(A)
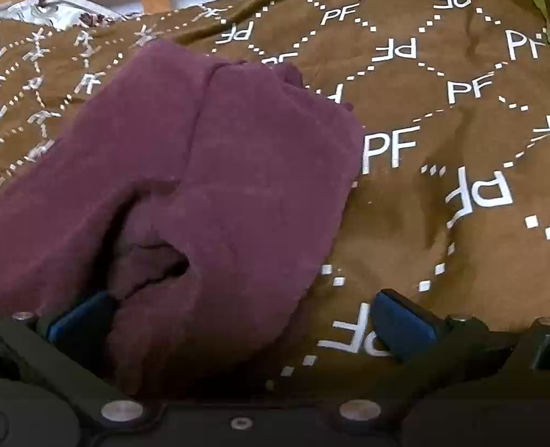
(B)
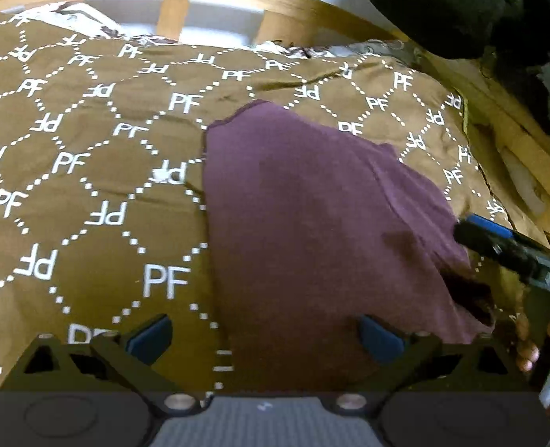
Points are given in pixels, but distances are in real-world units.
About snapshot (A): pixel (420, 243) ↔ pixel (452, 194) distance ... 2.4 centimeters
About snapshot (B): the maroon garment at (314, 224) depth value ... 20.4 centimeters
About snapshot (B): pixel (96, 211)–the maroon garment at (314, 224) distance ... 17.4 centimeters
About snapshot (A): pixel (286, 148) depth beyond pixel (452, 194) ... 3.0 centimeters
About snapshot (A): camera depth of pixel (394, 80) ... 25.5 centimeters
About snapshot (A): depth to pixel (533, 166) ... 15.0 centimeters
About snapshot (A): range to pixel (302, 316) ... 15.9 centimeters
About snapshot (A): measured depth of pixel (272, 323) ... 15.2 centimeters
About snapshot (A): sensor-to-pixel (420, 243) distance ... 16.4 centimeters
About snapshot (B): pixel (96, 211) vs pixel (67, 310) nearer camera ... Pixel (67, 310)
